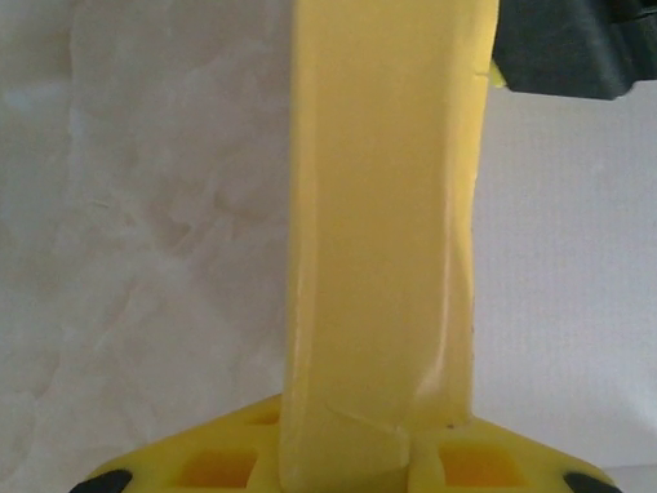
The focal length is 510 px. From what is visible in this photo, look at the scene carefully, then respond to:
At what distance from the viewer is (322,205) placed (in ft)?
0.205

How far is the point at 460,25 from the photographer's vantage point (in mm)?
62

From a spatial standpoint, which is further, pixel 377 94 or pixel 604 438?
pixel 604 438

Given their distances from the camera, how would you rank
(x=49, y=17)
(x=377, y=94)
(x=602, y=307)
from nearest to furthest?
(x=377, y=94) < (x=49, y=17) < (x=602, y=307)

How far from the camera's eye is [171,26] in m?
0.200

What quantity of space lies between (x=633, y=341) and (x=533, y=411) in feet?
0.177

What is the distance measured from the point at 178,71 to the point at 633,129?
0.194 m

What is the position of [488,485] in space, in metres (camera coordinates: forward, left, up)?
(0.071, -0.022, -0.033)

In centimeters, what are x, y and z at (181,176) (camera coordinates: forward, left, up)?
(20.1, 5.8, 2.8)

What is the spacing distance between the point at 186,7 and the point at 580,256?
0.193m

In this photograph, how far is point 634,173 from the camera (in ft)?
0.709

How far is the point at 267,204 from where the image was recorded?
0.670ft

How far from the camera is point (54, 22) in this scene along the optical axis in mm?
196

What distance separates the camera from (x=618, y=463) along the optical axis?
0.714 feet

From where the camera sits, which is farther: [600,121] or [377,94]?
[600,121]

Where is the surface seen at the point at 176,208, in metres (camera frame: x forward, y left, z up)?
(0.201, 0.060, 0.015)

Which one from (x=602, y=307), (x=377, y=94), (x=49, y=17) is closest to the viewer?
(x=377, y=94)

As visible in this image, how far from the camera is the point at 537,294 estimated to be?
214mm

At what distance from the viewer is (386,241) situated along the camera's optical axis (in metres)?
0.063

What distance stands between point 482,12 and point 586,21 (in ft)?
0.292

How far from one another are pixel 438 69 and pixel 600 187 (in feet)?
0.609

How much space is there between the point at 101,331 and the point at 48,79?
10.0 cm

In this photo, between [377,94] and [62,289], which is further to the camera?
[62,289]
